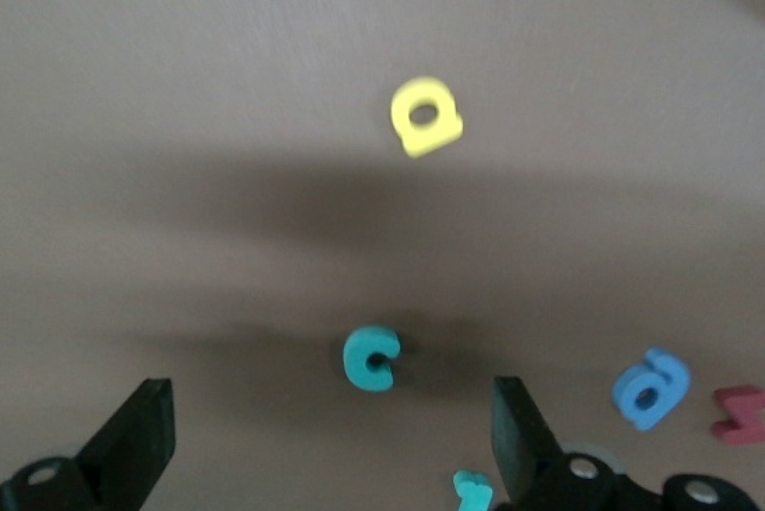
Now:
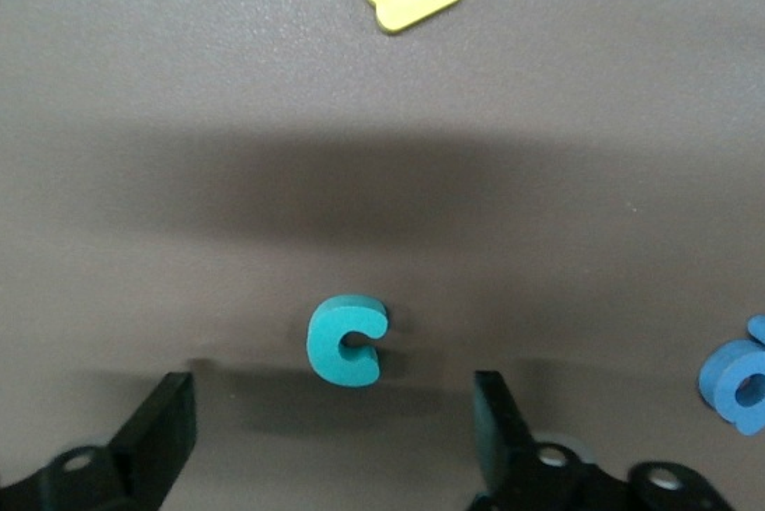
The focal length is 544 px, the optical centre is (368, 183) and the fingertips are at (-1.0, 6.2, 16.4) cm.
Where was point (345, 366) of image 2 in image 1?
[369, 376]
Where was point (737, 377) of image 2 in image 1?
[636, 390]
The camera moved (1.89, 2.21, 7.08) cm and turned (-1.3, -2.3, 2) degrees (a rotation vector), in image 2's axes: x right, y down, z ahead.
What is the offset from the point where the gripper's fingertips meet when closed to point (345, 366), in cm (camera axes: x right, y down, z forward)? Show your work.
Match in image 1: (369, 376)
Lens distortion: small
With the camera's turn undone = (369, 376) rotated by (1.3, 2.3, -2) degrees = (397, 362)
Disparity in x = 397 - 345 = 52 px
Pixels from centre = 397 - 368 = 29 px
Depth = (focal length * move right - pixels from centre * move ahead) / disparity = (544 * 1.89 - 29 * 7.08) / 52 = (1028.16 - 205.32) / 52 = 822.84 / 52 = 15.8 cm
Right of the camera = (x - centre x) * depth / focal length = (345 - 368) * 15.8 / 544 = -0.7 cm
Down from the camera = (y - centre y) * depth / focal length = (366 - 183) * 15.8 / 544 = 5.3 cm
Offset = (right, down, depth) - fingertips = (-0.7, 5.3, 15.8) - (-1.0, 6.2, 16.4) = (0.3, -0.9, -0.6) cm
Would closing now pinch that exact spot? yes
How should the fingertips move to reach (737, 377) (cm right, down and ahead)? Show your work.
Match in image 1: (636, 390)
Lens distortion: small
With the camera's turn undone = (636, 390) rotated by (1.3, 2.3, -2) degrees = (668, 370)
Disparity in x = 668 - 737 = -69 px
Pixels from centre = 668 - 368 = 300 px
Depth = (focal length * move right - pixels from centre * move ahead) / disparity = (544 * 1.89 - 300 * 7.08) / (-69) = (1028.16 - 2124) / (-69) = -1095.84 / (-69) = 15.9 cm
Right of the camera ~ 11.0 cm
Down from the camera ~ 5.7 cm
Offset = (right, down, depth) - fingertips = (11.0, 5.7, 15.9) - (-1.0, 6.2, 16.4) = (12.0, -0.5, -0.5) cm
Would closing now pinch that exact spot? no
